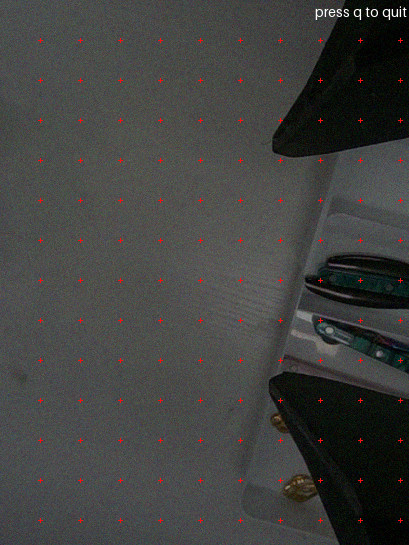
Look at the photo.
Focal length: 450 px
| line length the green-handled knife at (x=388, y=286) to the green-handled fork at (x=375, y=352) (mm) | 55 |
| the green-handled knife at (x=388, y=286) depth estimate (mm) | 356 |
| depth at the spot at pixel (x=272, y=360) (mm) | 394 |
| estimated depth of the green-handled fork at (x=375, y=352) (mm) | 365 |
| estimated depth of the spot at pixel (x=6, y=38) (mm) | 367 |
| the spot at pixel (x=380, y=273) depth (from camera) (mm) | 359 |
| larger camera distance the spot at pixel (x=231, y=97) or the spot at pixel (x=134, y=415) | spot at pixel (x=134, y=415) |
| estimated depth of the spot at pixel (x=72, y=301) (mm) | 402 |
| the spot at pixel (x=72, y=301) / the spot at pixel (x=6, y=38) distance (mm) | 224 |
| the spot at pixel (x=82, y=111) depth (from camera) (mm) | 372 |
